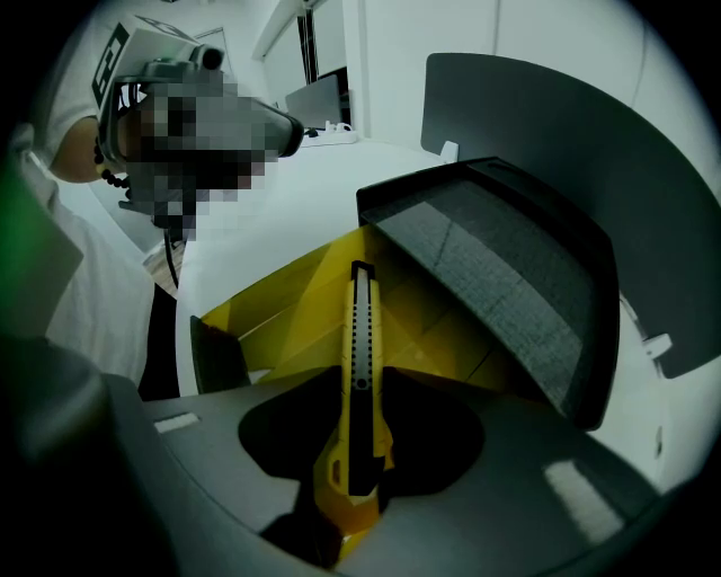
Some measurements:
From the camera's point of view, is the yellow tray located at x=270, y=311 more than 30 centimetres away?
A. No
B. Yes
A
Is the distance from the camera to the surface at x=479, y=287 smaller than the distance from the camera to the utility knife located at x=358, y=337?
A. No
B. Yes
B
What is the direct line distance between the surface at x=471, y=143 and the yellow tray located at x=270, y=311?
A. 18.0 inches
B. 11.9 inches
A
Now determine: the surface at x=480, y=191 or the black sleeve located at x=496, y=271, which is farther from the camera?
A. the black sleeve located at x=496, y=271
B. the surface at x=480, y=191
B
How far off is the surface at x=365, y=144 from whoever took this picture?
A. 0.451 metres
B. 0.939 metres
A
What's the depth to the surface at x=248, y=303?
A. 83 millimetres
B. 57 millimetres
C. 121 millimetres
C
